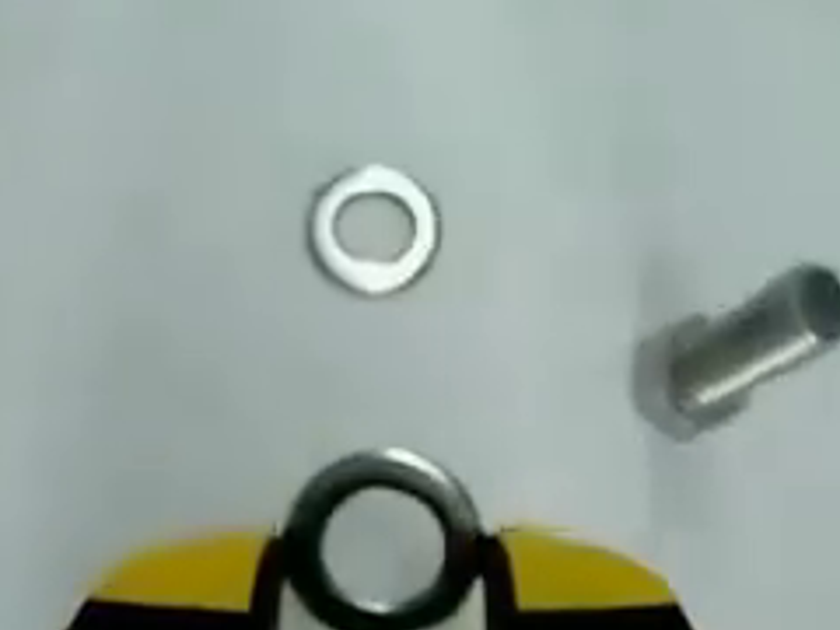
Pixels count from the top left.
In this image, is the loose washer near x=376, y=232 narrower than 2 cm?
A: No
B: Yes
A: No
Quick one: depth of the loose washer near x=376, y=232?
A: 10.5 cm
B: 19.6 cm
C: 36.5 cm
B: 19.6 cm
